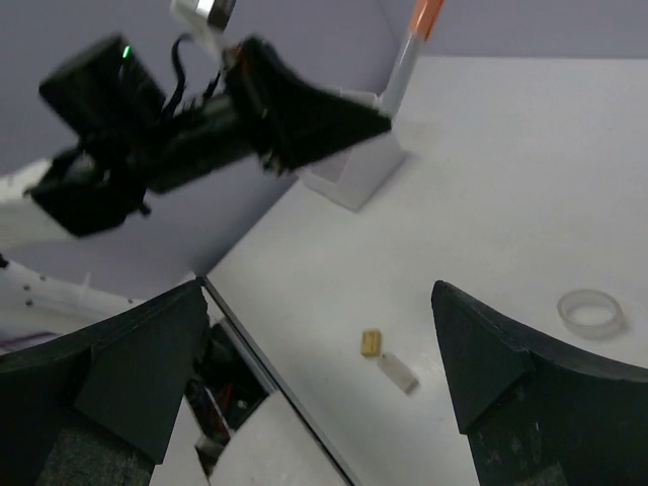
Input: Depth of the spot at pixel (263, 396) from the viewer?
A) 25.8 cm
B) 56.1 cm
Output: B) 56.1 cm
Input: How far is the spot at pixel (207, 433) from me, looking through this camera?
A) 57.7 cm
B) 126.7 cm
Output: A) 57.7 cm
Input: Of the spot at pixel (532, 288) and the spot at pixel (96, 334), is the latter farther from the camera?
A) No
B) Yes
Output: A) No
